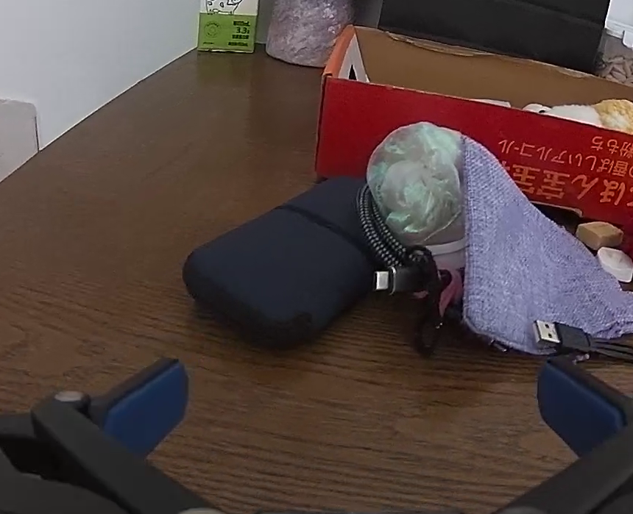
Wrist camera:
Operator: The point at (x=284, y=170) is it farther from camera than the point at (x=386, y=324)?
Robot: yes
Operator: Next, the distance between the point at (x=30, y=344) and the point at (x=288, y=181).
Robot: 0.212 m
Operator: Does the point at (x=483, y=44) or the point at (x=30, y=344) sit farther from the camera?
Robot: the point at (x=483, y=44)
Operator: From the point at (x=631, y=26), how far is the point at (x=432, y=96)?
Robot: 0.498 m
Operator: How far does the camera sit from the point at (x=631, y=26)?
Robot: 0.606 m
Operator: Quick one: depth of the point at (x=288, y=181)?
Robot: 0.380 m
